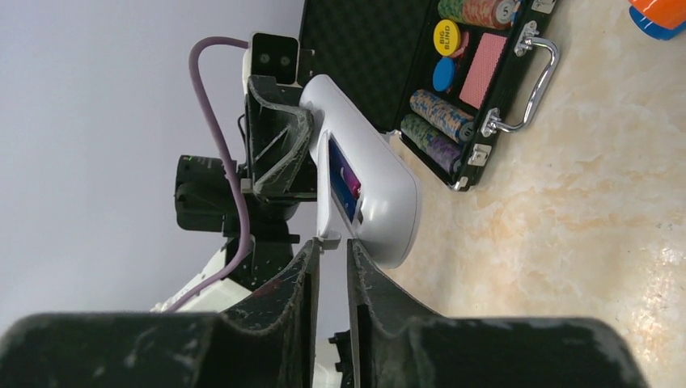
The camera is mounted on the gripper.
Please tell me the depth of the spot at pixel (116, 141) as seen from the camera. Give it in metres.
0.655
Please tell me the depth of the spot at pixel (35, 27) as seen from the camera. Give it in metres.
0.585
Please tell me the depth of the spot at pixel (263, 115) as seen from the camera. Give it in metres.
0.261
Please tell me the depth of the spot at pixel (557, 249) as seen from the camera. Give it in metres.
0.356
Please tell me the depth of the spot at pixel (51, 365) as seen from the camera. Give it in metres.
0.031
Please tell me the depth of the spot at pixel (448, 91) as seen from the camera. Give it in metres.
0.524
